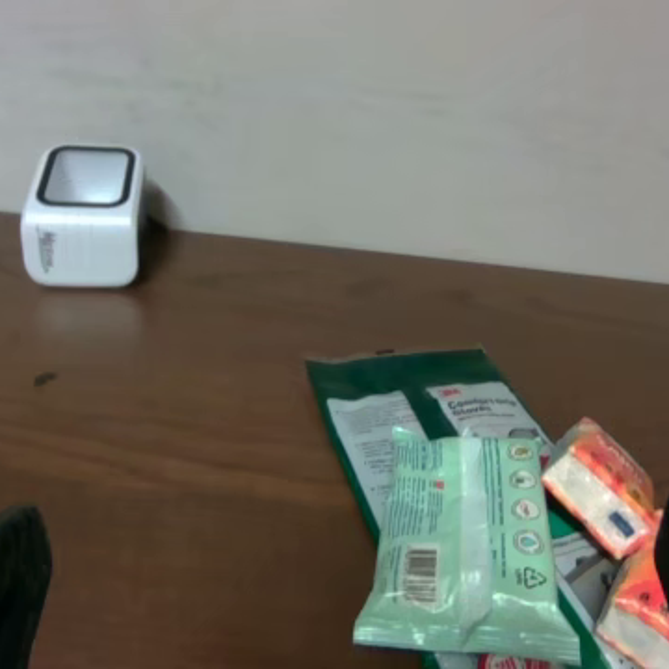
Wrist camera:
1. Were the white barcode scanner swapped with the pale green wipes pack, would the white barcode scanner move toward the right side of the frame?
Yes.
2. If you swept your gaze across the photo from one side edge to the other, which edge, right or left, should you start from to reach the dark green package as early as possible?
Right.
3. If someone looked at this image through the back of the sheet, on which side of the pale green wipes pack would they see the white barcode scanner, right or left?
Right.
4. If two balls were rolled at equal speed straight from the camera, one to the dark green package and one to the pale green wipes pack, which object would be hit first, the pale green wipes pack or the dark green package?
The pale green wipes pack.
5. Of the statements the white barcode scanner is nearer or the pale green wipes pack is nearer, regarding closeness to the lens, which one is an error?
The white barcode scanner is nearer.
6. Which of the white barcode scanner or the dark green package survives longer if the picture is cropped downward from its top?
The dark green package.
